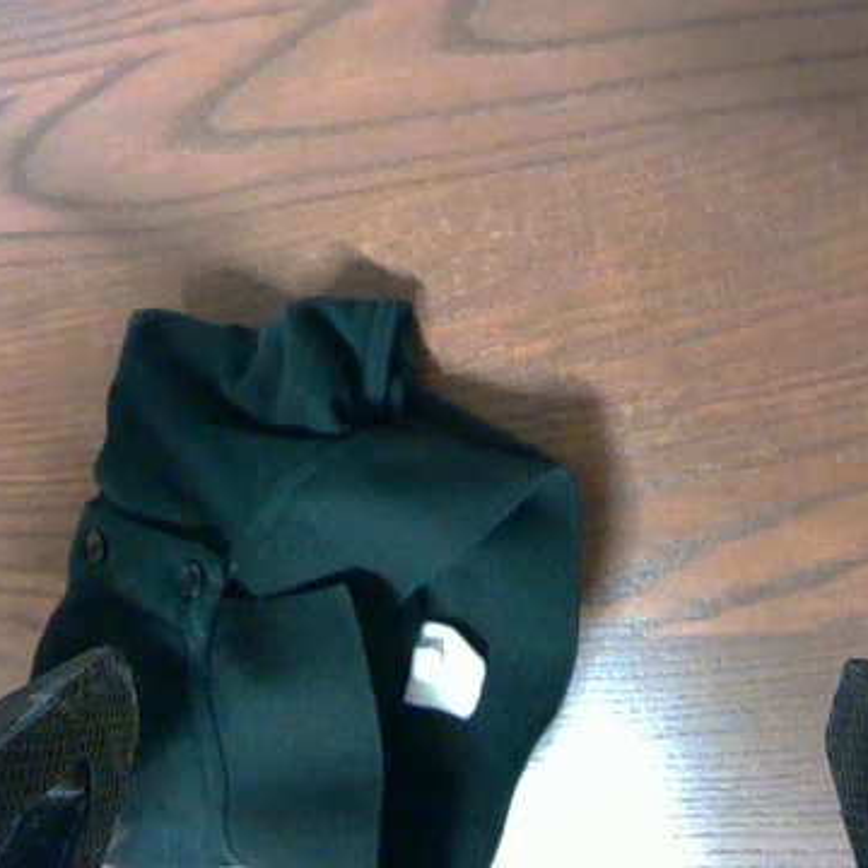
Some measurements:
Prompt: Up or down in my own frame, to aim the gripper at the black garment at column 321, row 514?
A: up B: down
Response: B: down

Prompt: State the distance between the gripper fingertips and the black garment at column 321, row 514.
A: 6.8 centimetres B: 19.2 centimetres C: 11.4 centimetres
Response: B: 19.2 centimetres

